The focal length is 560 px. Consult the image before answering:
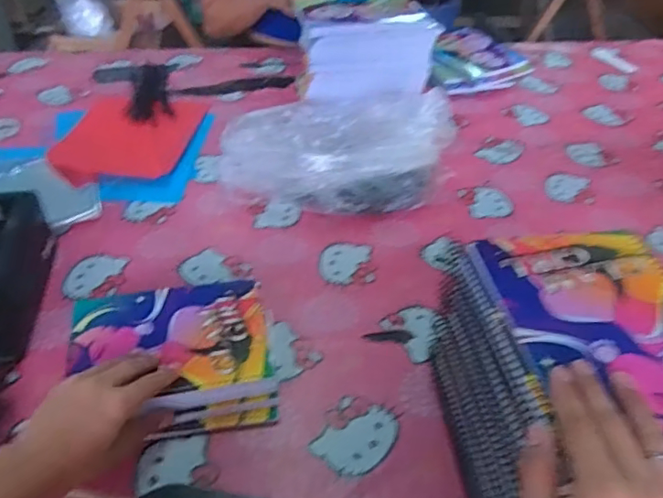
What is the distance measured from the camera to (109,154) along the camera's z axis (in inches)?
36.45

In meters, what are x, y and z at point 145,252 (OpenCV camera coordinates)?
(-0.251, 0.004, 0.752)

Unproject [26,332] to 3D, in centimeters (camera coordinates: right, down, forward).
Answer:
(-34.6, 9.5, 63.0)

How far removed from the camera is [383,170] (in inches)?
30.78

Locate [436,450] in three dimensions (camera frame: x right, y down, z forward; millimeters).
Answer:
(100, 192, 533)

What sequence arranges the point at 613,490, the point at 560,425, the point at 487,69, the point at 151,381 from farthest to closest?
the point at 487,69 → the point at 151,381 → the point at 560,425 → the point at 613,490

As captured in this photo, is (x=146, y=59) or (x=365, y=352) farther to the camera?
(x=146, y=59)

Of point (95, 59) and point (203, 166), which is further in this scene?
point (95, 59)

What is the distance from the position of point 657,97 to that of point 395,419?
974mm

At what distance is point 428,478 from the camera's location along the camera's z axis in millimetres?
514

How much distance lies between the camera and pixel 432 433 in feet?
1.795

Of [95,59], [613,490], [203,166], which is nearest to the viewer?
[613,490]

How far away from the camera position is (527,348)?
391 millimetres

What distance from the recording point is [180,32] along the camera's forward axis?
2.570 metres

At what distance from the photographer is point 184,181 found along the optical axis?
88.1cm

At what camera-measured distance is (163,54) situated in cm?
125.2

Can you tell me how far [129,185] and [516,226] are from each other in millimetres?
586

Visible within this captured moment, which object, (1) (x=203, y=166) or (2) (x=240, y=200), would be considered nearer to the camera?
(2) (x=240, y=200)

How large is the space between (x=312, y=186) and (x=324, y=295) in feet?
0.534

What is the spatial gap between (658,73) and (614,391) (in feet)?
3.751

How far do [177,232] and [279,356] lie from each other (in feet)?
0.903

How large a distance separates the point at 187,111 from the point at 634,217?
0.790 metres

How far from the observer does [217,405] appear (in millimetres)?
541
